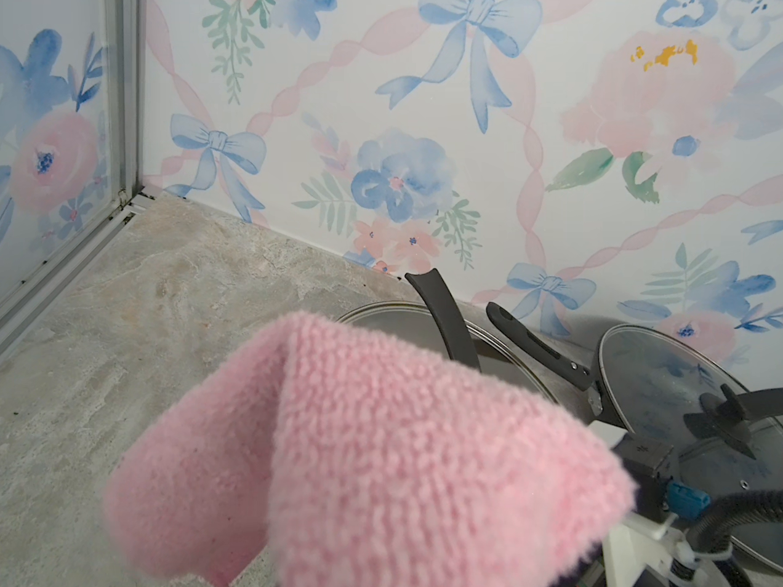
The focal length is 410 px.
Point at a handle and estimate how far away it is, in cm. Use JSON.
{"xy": [508, 323], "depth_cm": 50.0}
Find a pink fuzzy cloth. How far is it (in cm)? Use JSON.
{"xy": [417, 485], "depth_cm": 5.4}
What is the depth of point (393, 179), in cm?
61.5
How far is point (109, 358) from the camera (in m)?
0.428
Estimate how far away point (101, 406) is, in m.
0.394
